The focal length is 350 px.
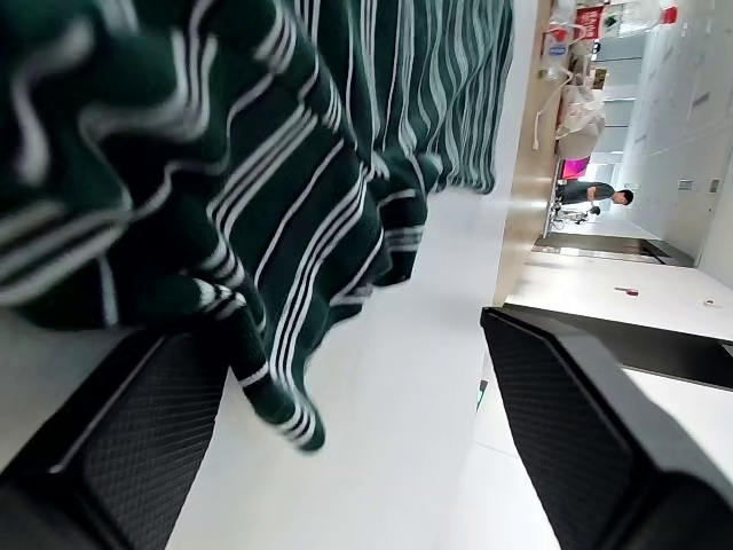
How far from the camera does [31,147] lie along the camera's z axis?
56mm

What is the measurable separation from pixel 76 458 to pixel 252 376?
0.036m

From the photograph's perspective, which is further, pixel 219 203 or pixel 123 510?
pixel 219 203

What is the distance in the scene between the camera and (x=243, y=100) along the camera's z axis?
0.262 feet

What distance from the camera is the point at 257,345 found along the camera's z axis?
79 mm

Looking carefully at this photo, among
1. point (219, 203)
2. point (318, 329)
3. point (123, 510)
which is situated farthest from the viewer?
point (318, 329)

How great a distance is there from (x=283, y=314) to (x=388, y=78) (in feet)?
0.359

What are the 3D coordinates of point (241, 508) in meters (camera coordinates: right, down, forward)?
(-0.045, 0.077, 0.127)

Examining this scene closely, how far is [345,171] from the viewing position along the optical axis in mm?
111

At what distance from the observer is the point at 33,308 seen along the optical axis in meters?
0.065

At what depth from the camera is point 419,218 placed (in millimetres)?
160

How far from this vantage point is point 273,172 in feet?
0.308

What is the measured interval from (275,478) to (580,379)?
0.407ft

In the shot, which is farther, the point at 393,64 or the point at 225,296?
the point at 393,64

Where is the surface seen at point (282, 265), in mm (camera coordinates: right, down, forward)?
(-24, -9, 103)

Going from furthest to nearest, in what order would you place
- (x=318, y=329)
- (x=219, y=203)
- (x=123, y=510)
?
(x=318, y=329), (x=219, y=203), (x=123, y=510)

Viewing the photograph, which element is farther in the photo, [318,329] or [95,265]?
[318,329]

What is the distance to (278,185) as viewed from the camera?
9.6 cm

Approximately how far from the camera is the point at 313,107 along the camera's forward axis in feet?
0.310

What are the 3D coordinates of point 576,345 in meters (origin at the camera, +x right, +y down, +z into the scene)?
(0.041, 0.009, 0.066)

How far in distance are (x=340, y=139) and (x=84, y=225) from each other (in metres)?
0.071

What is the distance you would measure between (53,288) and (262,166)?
5.2cm

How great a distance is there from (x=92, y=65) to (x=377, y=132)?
0.102 metres
